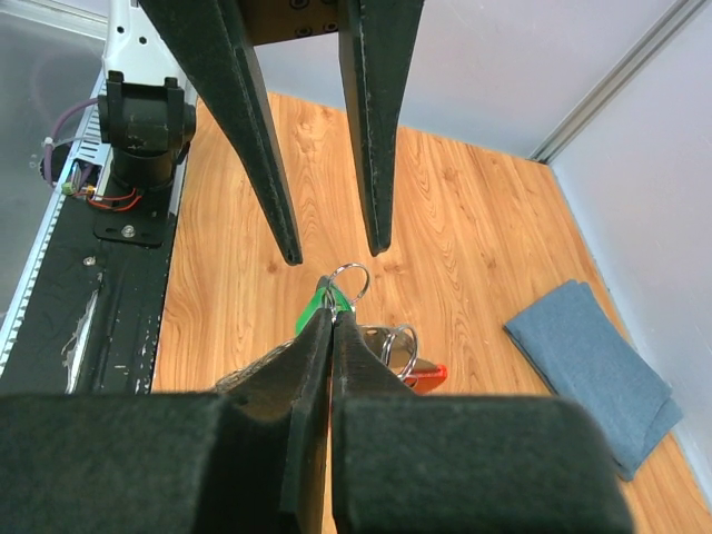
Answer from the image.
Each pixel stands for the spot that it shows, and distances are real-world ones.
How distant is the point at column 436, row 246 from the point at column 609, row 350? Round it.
roughly 0.30 m
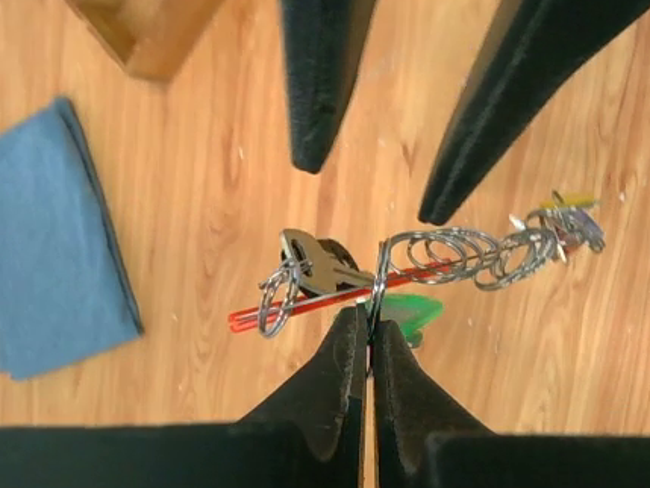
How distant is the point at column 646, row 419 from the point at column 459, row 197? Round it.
roughly 0.34 m
